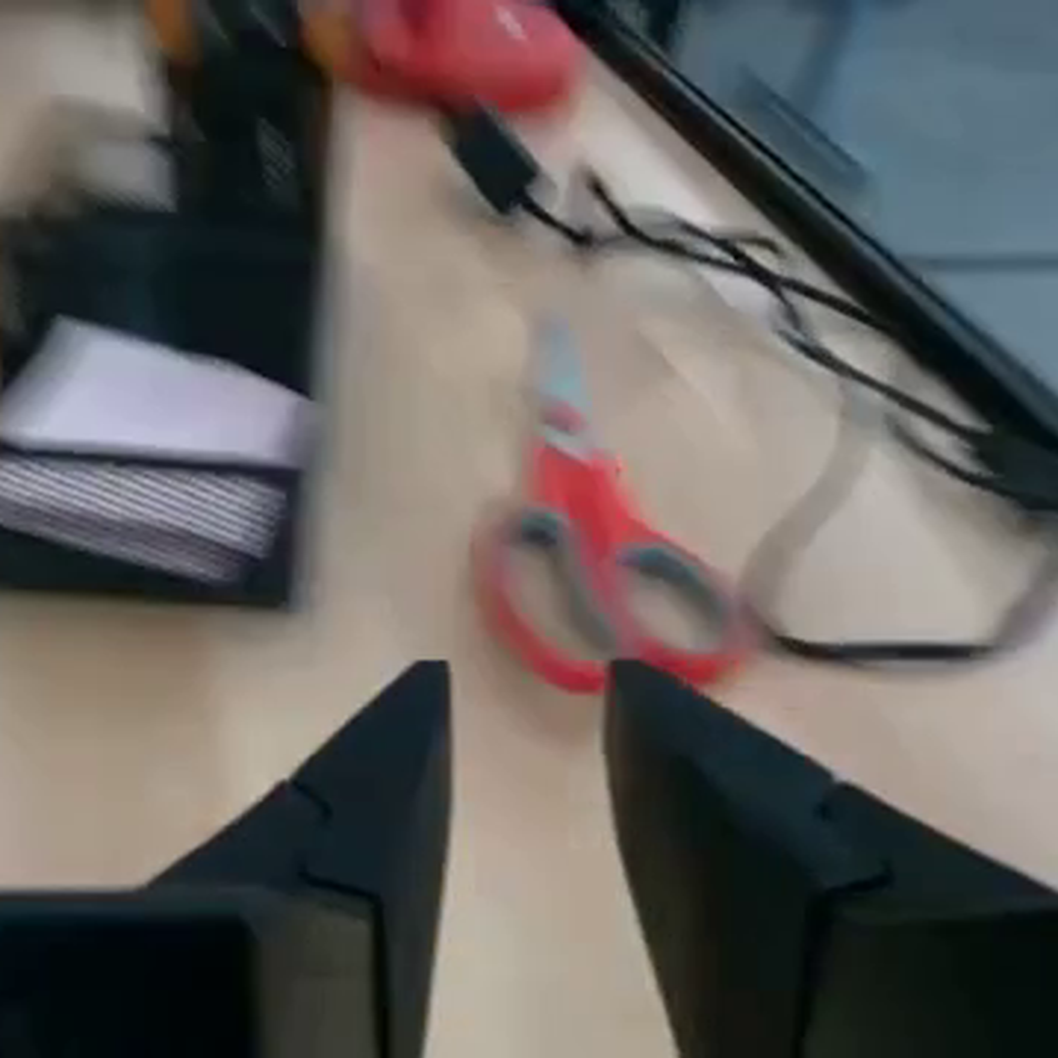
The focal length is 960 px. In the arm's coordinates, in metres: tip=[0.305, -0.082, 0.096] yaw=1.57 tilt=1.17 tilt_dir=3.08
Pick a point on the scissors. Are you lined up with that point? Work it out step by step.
Scissors: at (576, 520)
Going straight down, the gripper lands at: (412, 1042)
Offset right in the picture ≈ 0.046 m
Offset up in the picture ≈ 0.143 m
Picture right, in the arm's axes = (cos(yaw), sin(yaw)) = (cos(1.57), sin(1.57)) = (0.001, 1.000)
Picture up, in the arm's axes = (-sin(yaw), cos(yaw)) = (-1.000, 0.001)
Move = offset right × picture right + offset up × picture up = 0.046 × (0.001, 1.000) + 0.143 × (-1.000, 0.001) = (-0.143, 0.046) m
Goal = tip + move = (0.305, -0.082) + (-0.143, 0.046) = (0.162, -0.036) m
Length of the move = √((-0.143)² + 0.046²) = 0.150 m
Lined up (within 0.02 m)? 0.150 ≥ 0.02, so no
